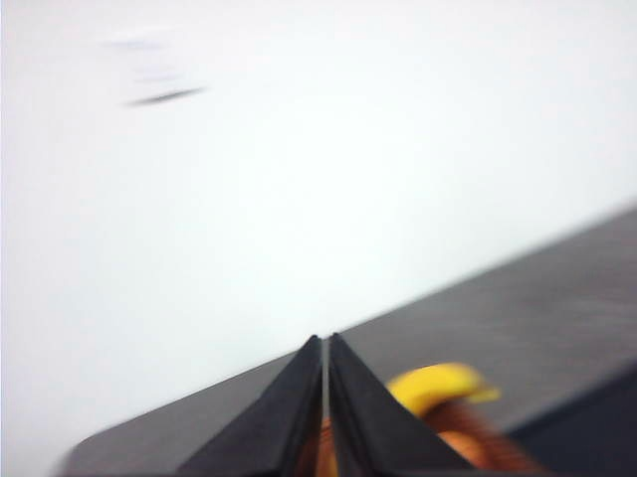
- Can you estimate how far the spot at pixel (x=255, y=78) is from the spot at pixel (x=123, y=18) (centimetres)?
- 18.9 cm.
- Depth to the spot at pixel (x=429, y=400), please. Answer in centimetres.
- 49.2 cm.
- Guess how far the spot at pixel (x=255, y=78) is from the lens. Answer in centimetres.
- 68.7 cm.
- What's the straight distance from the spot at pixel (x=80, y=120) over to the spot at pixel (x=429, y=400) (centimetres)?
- 57.2 cm.
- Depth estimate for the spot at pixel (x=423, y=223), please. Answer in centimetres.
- 85.0 cm.
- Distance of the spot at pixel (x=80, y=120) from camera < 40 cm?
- No.
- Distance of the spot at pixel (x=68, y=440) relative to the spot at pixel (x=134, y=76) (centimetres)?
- 55.9 cm.
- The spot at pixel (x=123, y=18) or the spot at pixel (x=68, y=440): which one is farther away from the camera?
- The spot at pixel (x=68, y=440).
